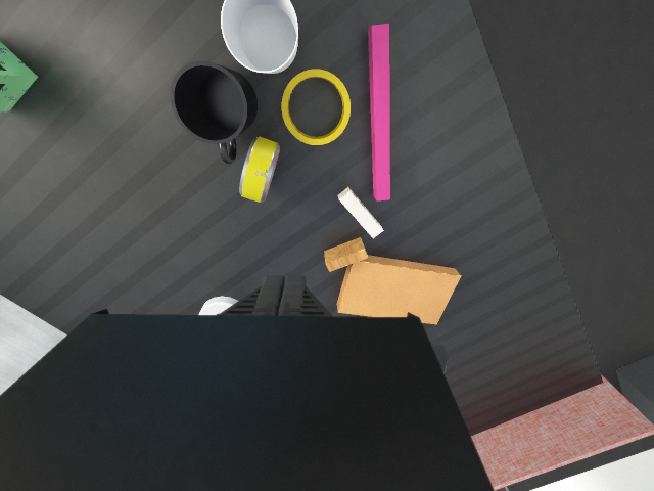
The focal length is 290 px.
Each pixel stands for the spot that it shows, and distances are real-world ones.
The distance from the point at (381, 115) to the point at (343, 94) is 5.8 cm.
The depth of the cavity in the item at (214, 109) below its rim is 7.9 cm.
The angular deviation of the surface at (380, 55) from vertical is 90°.
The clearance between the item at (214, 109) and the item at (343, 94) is 3.4 cm.
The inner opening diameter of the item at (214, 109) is 7.5 cm.
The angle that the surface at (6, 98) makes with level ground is 90°.
